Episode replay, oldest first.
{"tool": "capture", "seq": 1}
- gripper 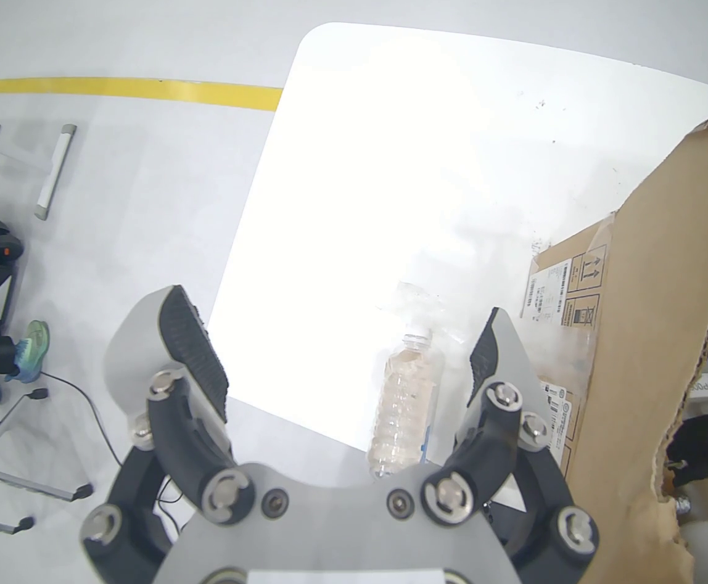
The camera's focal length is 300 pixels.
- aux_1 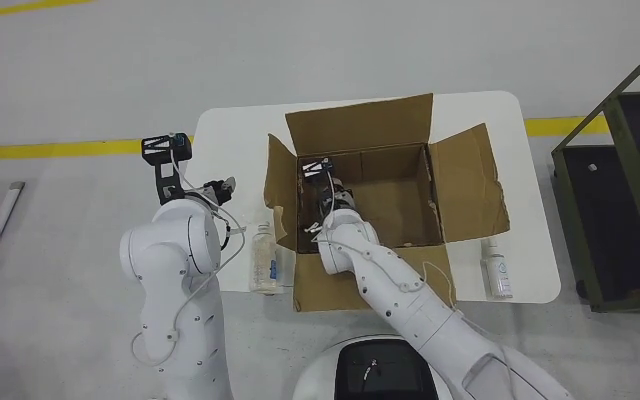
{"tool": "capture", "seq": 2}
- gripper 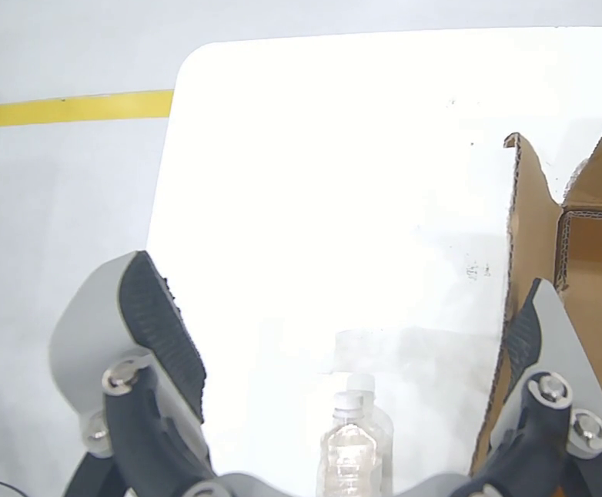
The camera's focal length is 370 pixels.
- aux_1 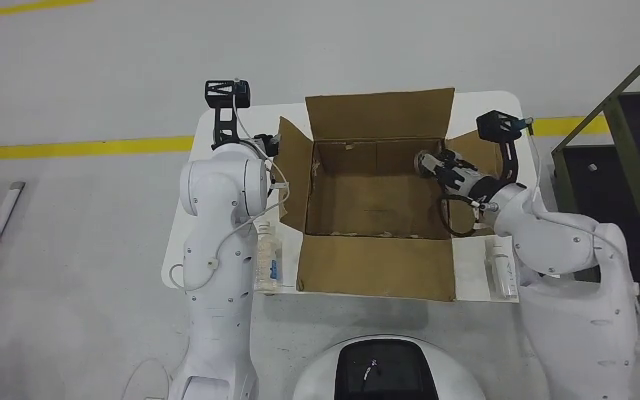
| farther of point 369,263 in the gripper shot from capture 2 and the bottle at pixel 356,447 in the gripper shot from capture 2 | point 369,263 in the gripper shot from capture 2 |
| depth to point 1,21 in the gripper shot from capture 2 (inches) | 66 |
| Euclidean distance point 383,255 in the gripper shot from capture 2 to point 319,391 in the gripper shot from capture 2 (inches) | 6 |
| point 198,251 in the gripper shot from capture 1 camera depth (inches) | 44 |
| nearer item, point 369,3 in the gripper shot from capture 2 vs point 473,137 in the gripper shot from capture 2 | point 473,137 in the gripper shot from capture 2 |
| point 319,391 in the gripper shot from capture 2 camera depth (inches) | 16 |
